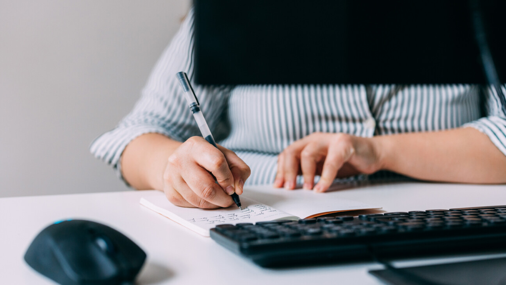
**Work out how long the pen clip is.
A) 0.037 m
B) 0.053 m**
A

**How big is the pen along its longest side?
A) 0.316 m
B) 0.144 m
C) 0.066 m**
B

